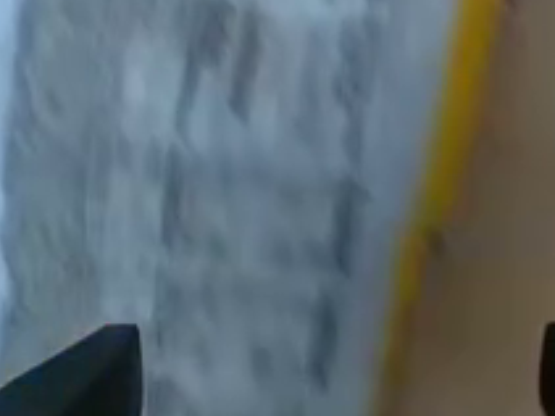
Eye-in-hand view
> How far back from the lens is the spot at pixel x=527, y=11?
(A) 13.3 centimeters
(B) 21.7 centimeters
A
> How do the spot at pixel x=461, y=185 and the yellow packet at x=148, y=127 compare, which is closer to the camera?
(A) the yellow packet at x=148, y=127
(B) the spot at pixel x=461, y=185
A
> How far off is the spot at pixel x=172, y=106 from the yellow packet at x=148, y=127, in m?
0.004 meters
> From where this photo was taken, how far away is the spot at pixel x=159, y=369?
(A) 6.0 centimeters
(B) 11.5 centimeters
B
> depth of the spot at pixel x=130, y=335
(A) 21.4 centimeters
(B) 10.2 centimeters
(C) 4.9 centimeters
B
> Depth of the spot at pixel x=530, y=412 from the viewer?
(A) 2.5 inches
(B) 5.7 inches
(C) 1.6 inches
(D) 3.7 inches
B
